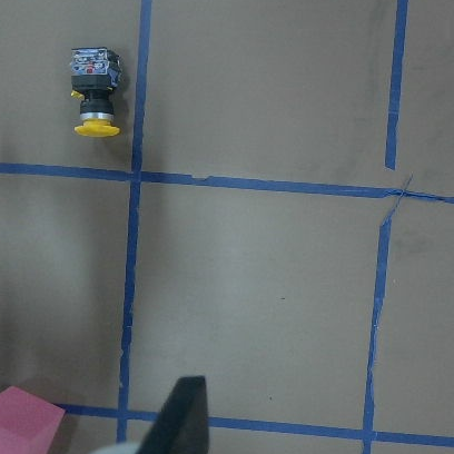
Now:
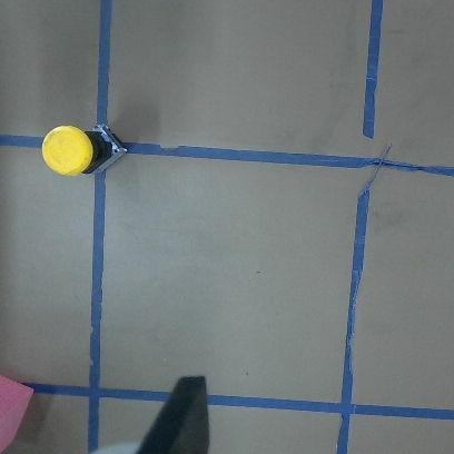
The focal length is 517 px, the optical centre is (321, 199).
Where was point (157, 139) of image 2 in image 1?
[189, 170]
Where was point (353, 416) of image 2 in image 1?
[374, 443]
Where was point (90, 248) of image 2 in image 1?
[123, 273]
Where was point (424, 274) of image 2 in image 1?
[445, 302]
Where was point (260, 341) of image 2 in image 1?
[284, 366]
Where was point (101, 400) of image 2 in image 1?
[129, 421]
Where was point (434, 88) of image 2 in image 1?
out of view
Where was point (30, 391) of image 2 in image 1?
[62, 411]
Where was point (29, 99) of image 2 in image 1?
[69, 132]
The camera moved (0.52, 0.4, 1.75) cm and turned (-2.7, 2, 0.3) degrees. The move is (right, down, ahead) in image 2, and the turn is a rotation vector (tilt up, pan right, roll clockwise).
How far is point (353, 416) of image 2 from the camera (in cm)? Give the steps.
In image 1: (374, 443)
Lens distortion: small
Corrected for the turn = (374, 443) rotated by (2.7, -2, -0.3) degrees = (356, 413)
Disparity in x = 356 - 353 = 3 px, too small to triangulate
Depth ~ 50.0 cm
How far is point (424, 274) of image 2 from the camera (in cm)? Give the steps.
In image 1: (445, 302)
Lens distortion: small
Corrected for the turn = (445, 302) rotated by (2.7, -2, -0.3) degrees = (426, 276)
Disparity in x = 426 - 424 = 2 px, too small to triangulate
Depth ~ 48.5 cm
